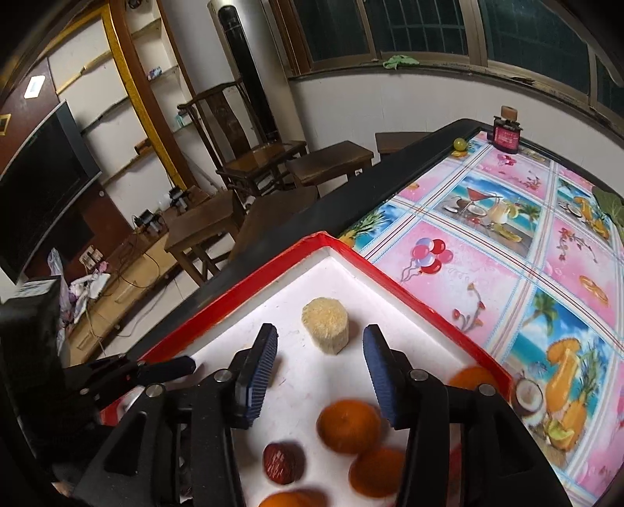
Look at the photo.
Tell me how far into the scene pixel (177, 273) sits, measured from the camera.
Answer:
About 153.8 cm.
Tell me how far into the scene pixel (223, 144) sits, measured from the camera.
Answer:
About 134.0 cm.
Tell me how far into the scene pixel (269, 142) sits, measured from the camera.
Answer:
About 145.9 cm.
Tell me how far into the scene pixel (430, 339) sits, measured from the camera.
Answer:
About 15.7 cm.
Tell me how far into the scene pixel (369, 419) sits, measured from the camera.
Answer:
About 11.1 cm.
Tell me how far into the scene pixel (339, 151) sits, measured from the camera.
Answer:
About 106.7 cm.
